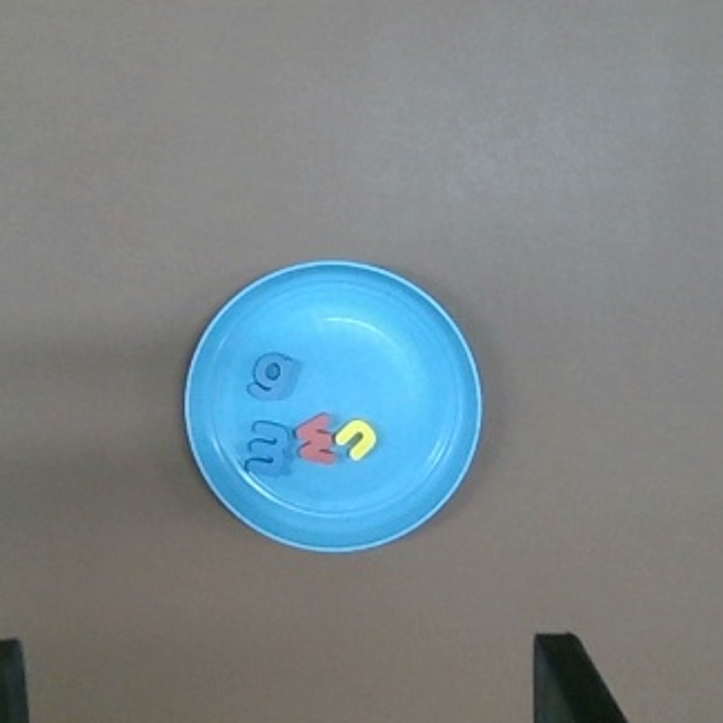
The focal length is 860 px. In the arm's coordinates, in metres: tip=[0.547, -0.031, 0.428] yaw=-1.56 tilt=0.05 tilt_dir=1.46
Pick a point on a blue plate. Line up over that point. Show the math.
Blue plate: pixel (330, 388)
Going straight down, the gripper lands at: (345, 354)
Error right in the picture ≈ -0.010 m
Error up in the picture ≈ -0.024 m
Picture right, in the arm's axes = (cos(yaw), sin(yaw)) = (cos(-1.56), sin(-1.56)) = (0.011, -1.000)
Picture up, in the arm's axes = (-sin(yaw), cos(yaw)) = (1.000, 0.011)
Move = error right × picture right + error up × picture up = -0.010 × (0.011, -1.000) + (-0.024) × (1.000, 0.011) = (-0.024, 0.010) m
Target = tip + move = (0.547, -0.031) + (-0.024, 0.010) = (0.523, -0.021) m
Length of the move = √((-0.024)² + 0.010²) = 0.026 m
Lined up to begin with (within 0.02 m)? 0.026 ≥ 0.02, so no
